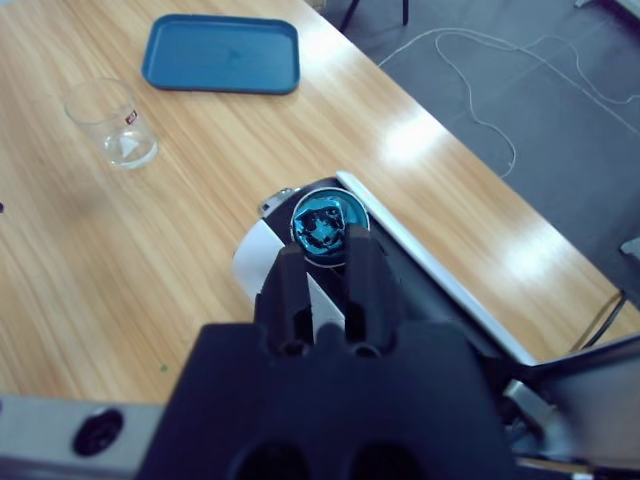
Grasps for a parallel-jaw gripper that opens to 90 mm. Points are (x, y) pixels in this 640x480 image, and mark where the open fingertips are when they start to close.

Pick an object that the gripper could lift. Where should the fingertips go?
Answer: [[69, 126], [142, 95]]

